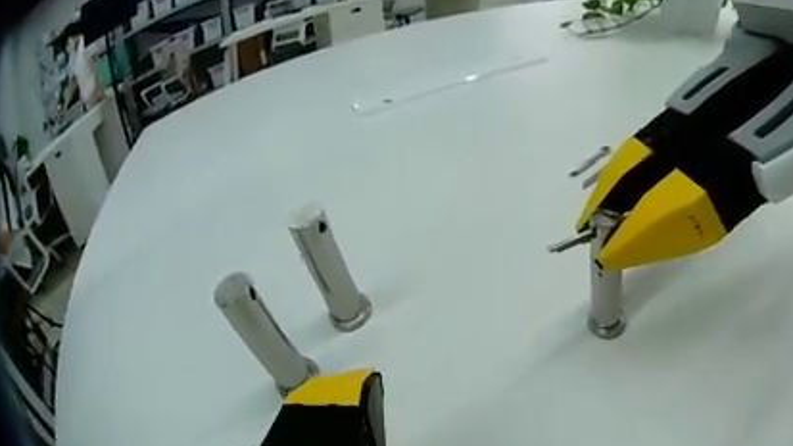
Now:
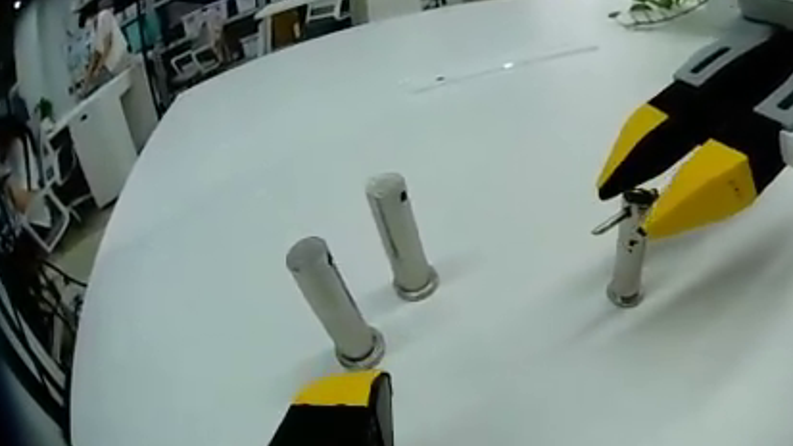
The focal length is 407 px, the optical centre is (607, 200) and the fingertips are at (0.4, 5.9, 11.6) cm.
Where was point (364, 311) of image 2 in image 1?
[297, 343]
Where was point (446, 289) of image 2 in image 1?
[381, 317]
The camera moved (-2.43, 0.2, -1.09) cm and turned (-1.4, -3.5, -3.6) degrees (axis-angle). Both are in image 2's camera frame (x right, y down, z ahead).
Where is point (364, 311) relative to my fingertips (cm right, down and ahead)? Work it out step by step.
In image 1: (297, 343)
Lens distortion: too large to triangulate
Estimated depth ≈ 18.0 cm
Right of the camera ≈ -12.7 cm
Down from the camera ≈ 5.8 cm
From the fingertips = (right, down, depth) - fingertips = (-12.7, 5.8, 18.0) - (0.4, 5.9, 11.6) = (-13.1, -0.1, 6.4) cm
Would the fingertips close on that exact spot? no
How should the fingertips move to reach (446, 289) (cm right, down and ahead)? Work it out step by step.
In image 1: (381, 317)
Lens distortion: too large to triangulate
Estimated depth ≈ 20.0 cm
Right of the camera ≈ -8.5 cm
Down from the camera ≈ 4.7 cm
From the fingertips = (right, down, depth) - fingertips = (-8.5, 4.7, 20.0) - (0.4, 5.9, 11.6) = (-8.9, -1.2, 8.4) cm
Would the fingertips close on that exact spot? no
